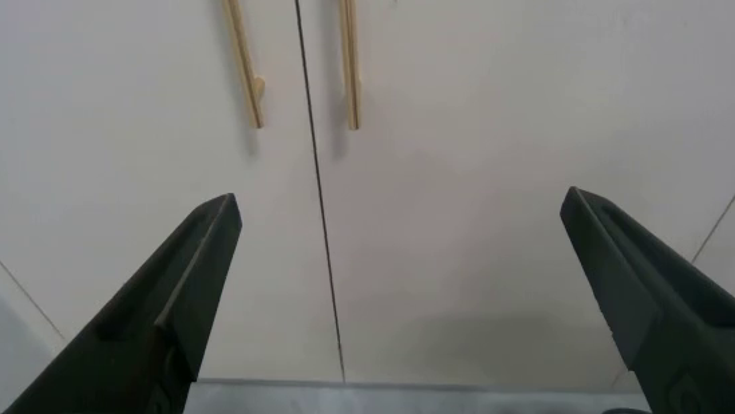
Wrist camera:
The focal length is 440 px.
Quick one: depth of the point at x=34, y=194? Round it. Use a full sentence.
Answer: The z-distance from the camera to the point at x=34, y=194 is 0.40 meters.
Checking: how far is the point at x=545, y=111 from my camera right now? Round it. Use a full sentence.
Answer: The range from the camera to the point at x=545, y=111 is 0.35 meters.
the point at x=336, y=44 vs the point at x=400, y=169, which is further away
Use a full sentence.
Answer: Of the point at x=336, y=44 and the point at x=400, y=169, the more distant from the viewpoint is the point at x=400, y=169.
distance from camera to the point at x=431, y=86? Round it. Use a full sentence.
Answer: The range from the camera to the point at x=431, y=86 is 0.34 meters.
